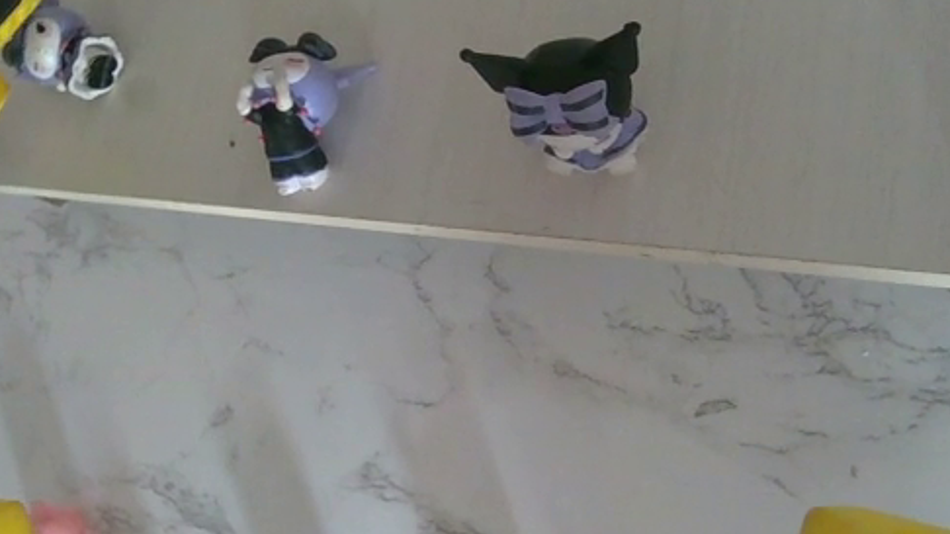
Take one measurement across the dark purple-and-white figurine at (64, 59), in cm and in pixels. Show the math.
Physical size: about 3.5 cm
Endpoints: (46, 84), (89, 26)
Apparent size = sqrt((89 - 46)^2 + (84 - 26)^2) = 72 px
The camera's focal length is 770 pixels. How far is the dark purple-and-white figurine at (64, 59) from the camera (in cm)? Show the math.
Depth = focal length * physical size / apparent size = 770 * 3.5 / 72 = 37.4 cm
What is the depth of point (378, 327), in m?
0.353
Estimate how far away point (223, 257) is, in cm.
40.2
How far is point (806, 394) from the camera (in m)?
0.274
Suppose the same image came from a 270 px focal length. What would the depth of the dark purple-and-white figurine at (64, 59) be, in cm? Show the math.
Depth = focal length * physical size / apparent size = 270 * 3.5 / 72 = 13.1 cm
